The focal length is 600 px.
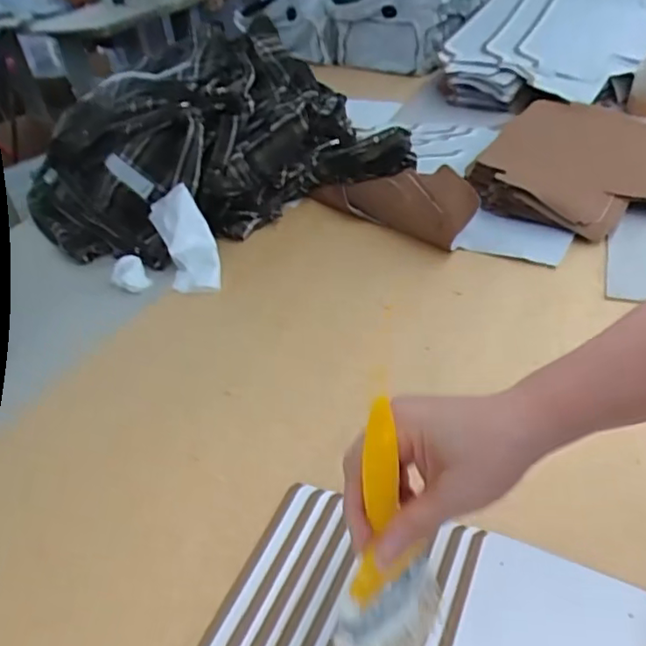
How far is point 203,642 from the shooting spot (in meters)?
0.436

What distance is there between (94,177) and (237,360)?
443mm

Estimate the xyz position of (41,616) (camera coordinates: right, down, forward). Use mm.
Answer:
(-221, 231, 474)

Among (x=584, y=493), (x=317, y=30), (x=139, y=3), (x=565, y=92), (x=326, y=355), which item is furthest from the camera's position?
(x=139, y=3)

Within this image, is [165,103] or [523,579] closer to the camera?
[523,579]

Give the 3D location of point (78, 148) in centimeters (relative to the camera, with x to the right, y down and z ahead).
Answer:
(-38.3, -27.3, 94.5)

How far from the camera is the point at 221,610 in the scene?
0.454 m

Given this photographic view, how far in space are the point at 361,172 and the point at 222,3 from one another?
6.785ft

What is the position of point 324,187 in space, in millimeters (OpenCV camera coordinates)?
(2, -205, 914)

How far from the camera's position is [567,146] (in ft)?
3.298

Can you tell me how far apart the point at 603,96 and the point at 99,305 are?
0.999m

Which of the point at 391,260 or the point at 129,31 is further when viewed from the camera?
the point at 129,31

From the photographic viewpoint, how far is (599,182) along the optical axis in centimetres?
97.9

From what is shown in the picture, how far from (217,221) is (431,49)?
2.792ft

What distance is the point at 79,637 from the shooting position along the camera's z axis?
44.9 centimetres

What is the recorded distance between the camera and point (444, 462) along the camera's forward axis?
317mm

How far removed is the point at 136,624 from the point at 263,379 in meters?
0.267

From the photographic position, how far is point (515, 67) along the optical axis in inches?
47.38

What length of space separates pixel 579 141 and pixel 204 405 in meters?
0.779

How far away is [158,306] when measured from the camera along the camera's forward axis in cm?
79.1

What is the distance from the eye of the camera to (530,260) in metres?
0.762

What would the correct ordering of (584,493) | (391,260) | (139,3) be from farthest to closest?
(139,3), (391,260), (584,493)

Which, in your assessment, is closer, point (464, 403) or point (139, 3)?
point (464, 403)
